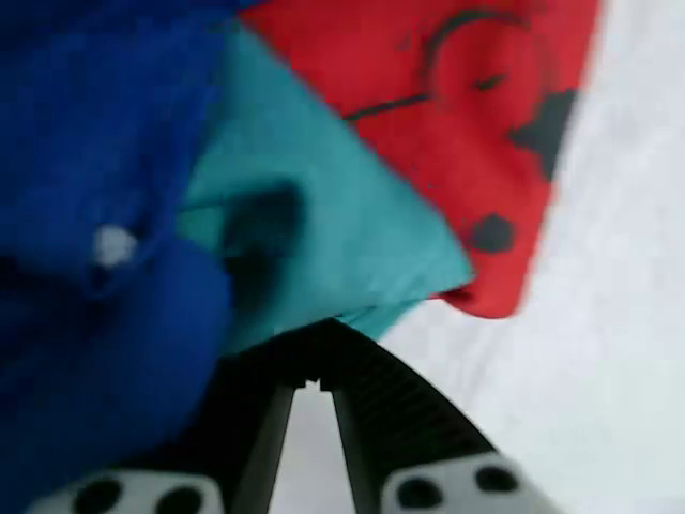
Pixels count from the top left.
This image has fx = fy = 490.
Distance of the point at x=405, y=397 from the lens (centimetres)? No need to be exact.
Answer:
10 cm, roughly.
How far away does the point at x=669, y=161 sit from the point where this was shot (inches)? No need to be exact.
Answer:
It's about 5 in away.
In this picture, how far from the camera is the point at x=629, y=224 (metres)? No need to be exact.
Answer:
0.14 m.
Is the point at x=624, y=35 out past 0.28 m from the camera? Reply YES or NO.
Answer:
NO.
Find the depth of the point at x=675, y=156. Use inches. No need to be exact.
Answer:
Depth: 5 in.
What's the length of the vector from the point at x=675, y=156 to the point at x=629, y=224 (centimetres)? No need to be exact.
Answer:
2 cm
